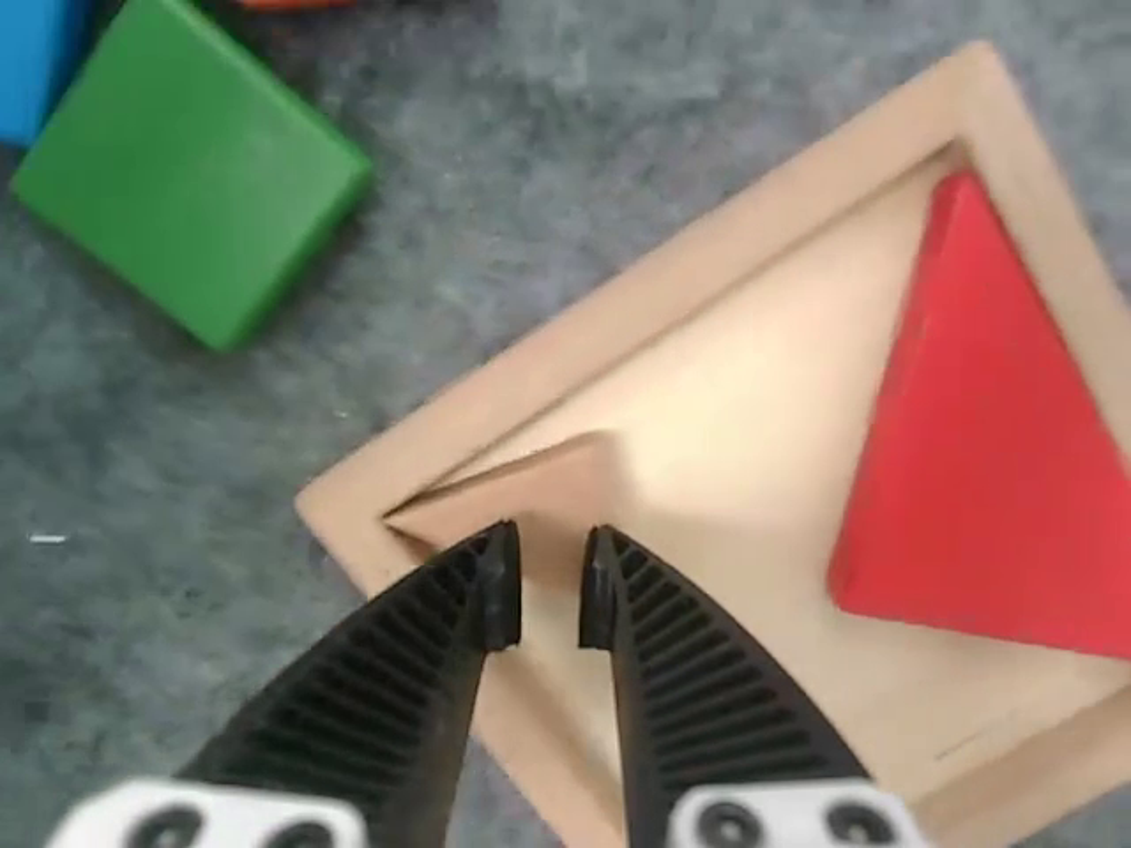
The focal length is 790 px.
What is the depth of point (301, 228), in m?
0.118
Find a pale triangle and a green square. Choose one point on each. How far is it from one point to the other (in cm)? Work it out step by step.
Pale triangle: at (532, 486), depth ~ 13.4 cm
Green square: at (186, 168), depth ~ 11.4 cm
Difference in the image plane ~ 6.7 cm
Depth difference = 13.4 - 11.4 = 2.0 cm
Total distance = sqrt(difference in the image plane**2 + depth difference**2) = sqrt(6.7**2 + 2.0**2) = 7.0 cm
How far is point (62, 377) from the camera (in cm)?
12.8
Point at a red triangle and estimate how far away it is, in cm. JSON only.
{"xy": [990, 444], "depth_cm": 12.9}
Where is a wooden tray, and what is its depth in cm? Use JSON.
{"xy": [707, 269], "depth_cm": 12.3}
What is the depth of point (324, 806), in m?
0.074
